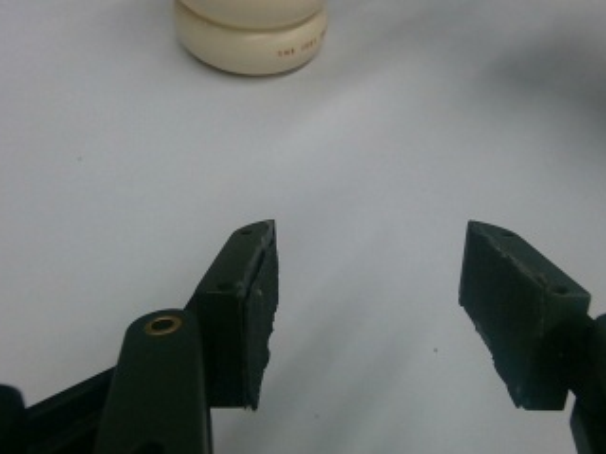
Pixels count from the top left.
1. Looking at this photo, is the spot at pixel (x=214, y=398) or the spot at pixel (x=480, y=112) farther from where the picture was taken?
The spot at pixel (x=480, y=112) is farther.
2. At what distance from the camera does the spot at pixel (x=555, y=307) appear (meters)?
The depth is 0.07 metres.
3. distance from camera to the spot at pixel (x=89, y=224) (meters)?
Around 0.21 metres.
